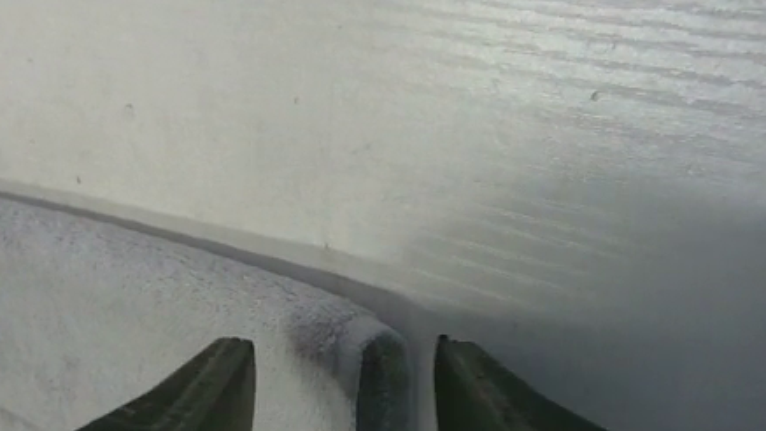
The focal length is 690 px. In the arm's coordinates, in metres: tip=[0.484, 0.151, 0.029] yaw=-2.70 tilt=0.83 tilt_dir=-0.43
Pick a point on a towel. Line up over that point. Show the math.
Towel: at (55, 312)
Going straight down, the gripper lands at: (355, 331)
Offset right in the image ≈ -0.133 m
Offset up in the image ≈ -0.026 m, ignoring height (the point only appears above the landing spot because of the viewpoint)
Image right, in the arm's axes = (cos(yaw), sin(yaw)) = (cos(-2.70), sin(-2.70)) = (-0.904, -0.427)
Image up, in the arm's axes = (-sin(yaw), cos(yaw)) = (0.427, -0.904)
Move = offset right × image right + offset up × image up = -0.133 × (-0.904, -0.427) + (-0.026) × (0.427, -0.904) = (0.109, 0.080) m
Goal = tip + move = (0.484, 0.151) + (0.109, 0.080) = (0.593, 0.231) m
Length of the move = √(0.109² + 0.080²) = 0.135 m
Lined up to begin with (within 0.02 m)? 0.135 ≥ 0.02, so no
